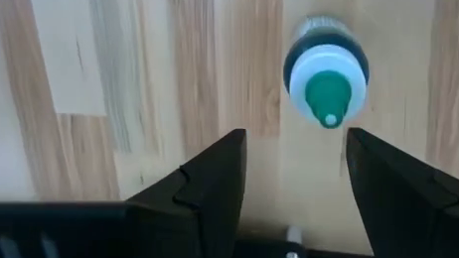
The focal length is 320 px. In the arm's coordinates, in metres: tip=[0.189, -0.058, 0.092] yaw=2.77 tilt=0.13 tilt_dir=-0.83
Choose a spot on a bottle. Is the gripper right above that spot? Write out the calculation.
Bottle: pixel (325, 66)
Going straight down, the gripper lands at: (303, 71)
Gap right in the picture ~ 0.009 m
Gap up in the picture ~ 0.025 m
Picture right, in the arm's axes = (cos(yaw), sin(yaw)) = (cos(2.77), sin(2.77)) = (-0.932, 0.363)
Picture up, in the arm's axes = (-sin(yaw), cos(yaw)) = (-0.363, -0.932)
Move = gap right * picture right + gap up * picture up = 0.009 * (-0.932, 0.363) + 0.025 * (-0.363, -0.932) = (-0.017, -0.020) m
Target = tip + move = (0.189, -0.058) + (-0.017, -0.020) = (0.172, -0.078) m
Distance to move = sqrt((-0.017)**2 + (-0.020)**2) = 0.026 m
Lined up (within 0.02 m)? 0.026 >= 0.02, so no
